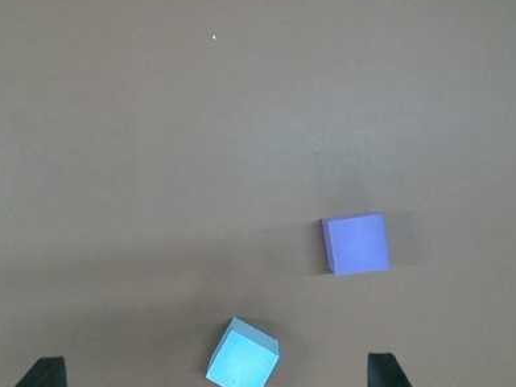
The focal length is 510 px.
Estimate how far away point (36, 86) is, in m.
0.617
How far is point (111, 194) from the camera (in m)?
0.614
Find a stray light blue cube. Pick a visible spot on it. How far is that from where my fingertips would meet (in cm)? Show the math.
Where the fingertips would meet: pixel (217, 363), depth: about 16.4 cm
Stray light blue cube: pixel (246, 354), depth: about 55.0 cm
Ahead = object depth - fingertip depth = 55.0 - 16.4 = 38.6 cm
Right of the fingertips: about 0.5 cm
Down from the fingertips: about 13.1 cm
Straight-line distance = sqrt(ahead^2 + right^2 + down^2) = sqrt(38.6^2 + 0.5^2 + 13.1^2) = 40.8 cm
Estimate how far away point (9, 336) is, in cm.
61.3
